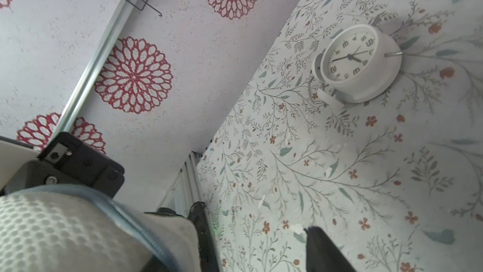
How far back from the lens is the white alarm clock at (356, 66) (m)? Reply in plain English.

About 0.354 m.

For the next grasp on the white alarm clock at (356, 66), shift left or shift right? Reply in plain English.

Easy: right.

